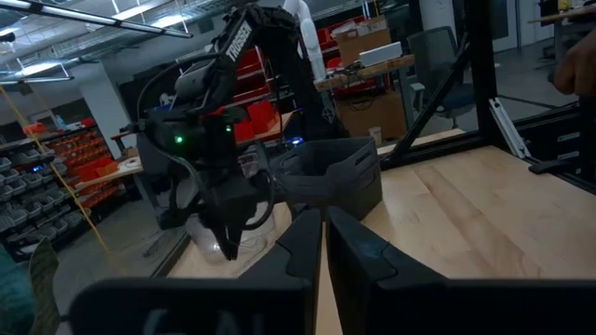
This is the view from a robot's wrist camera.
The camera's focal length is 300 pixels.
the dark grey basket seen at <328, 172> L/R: right
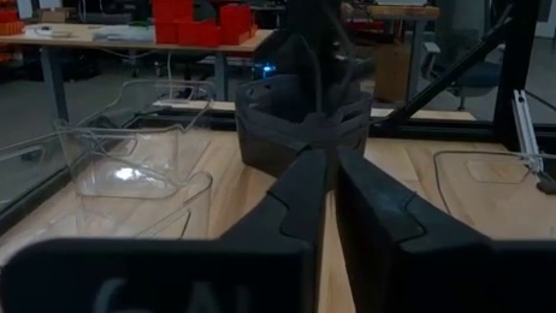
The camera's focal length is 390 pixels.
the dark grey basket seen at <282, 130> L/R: left
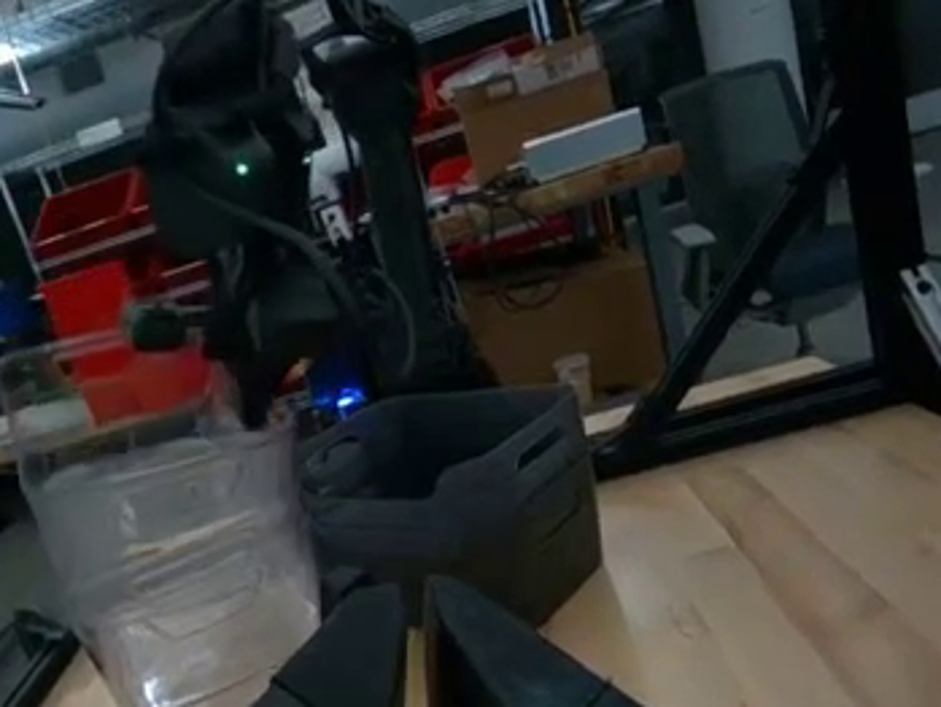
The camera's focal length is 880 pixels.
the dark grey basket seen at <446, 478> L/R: right
